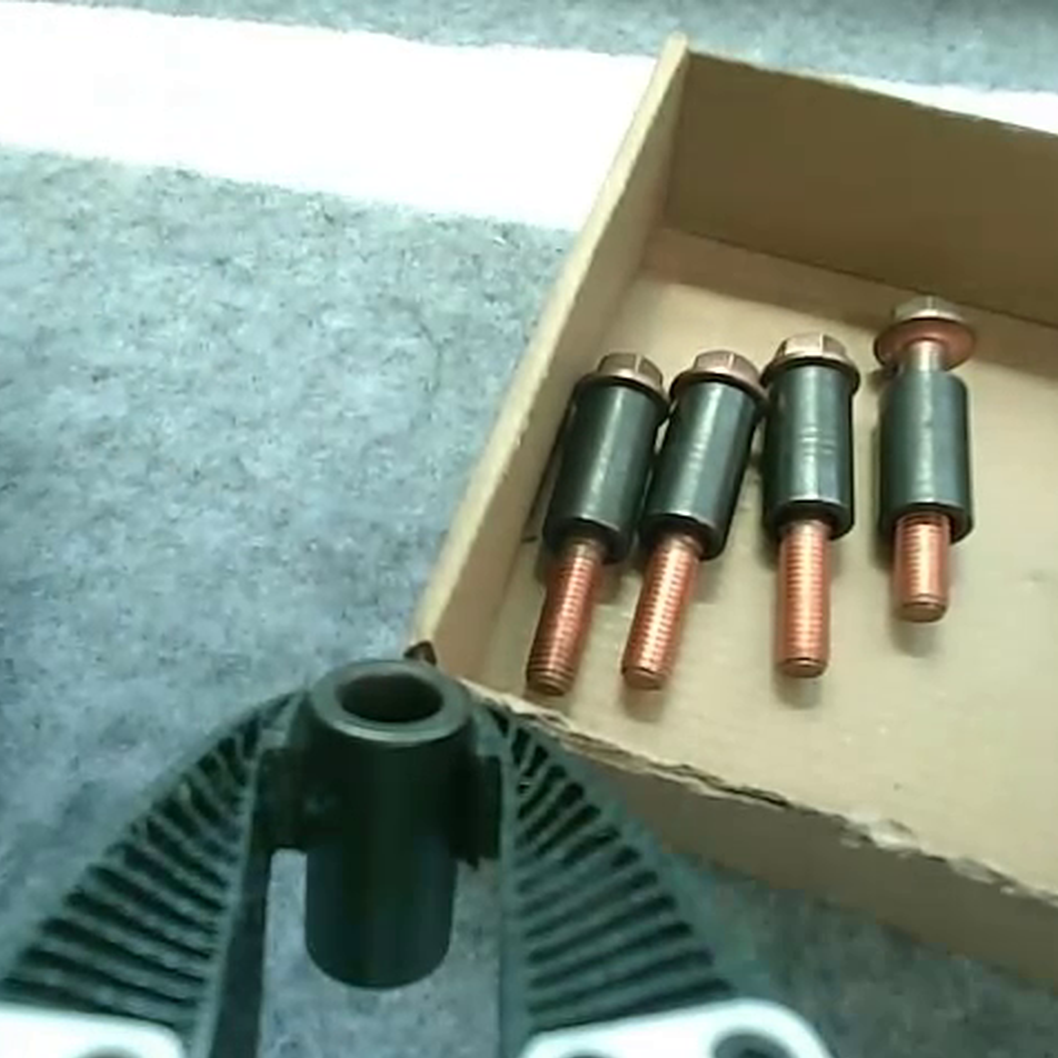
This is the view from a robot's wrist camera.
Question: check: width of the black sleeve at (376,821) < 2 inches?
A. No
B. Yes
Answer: B.

